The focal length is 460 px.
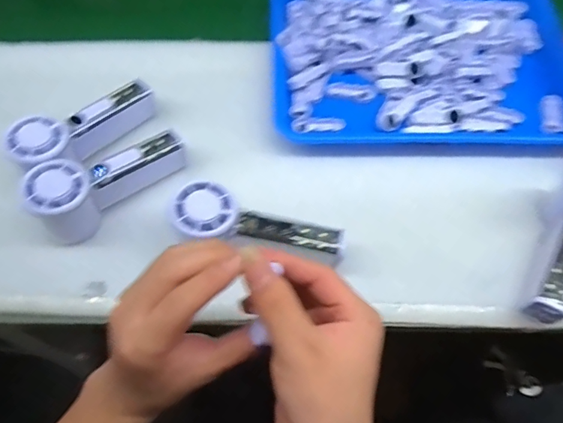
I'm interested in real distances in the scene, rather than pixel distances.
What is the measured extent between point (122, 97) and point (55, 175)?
119 mm

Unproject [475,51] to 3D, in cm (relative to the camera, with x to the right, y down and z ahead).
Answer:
(22.5, -18.7, 55.2)

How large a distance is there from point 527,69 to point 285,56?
0.923 ft

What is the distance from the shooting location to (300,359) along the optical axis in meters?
0.26

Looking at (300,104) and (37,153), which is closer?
(37,153)

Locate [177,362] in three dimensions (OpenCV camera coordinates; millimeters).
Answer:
(-66, 96, 283)

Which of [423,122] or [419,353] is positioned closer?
[423,122]

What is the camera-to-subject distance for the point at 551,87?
0.54 m

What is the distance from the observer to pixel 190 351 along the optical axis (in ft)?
0.94

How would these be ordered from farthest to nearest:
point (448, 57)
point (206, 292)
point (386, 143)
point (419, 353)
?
point (419, 353), point (448, 57), point (386, 143), point (206, 292)

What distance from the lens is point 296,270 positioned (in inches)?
11.23

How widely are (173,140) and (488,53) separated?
14.96 inches

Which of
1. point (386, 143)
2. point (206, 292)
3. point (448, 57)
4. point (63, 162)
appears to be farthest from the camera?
point (448, 57)

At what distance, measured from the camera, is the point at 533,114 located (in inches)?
20.33

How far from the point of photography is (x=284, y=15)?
0.59 meters

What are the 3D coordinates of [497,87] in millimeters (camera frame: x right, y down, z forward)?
(242, -138, 529)

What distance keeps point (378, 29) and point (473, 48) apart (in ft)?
0.37

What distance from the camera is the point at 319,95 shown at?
51.9 centimetres

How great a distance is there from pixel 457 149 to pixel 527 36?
0.660 ft

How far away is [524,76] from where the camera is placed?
542mm

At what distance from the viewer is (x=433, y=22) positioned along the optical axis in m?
0.57

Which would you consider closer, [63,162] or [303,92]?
[63,162]

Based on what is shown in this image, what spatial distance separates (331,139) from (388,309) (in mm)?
190
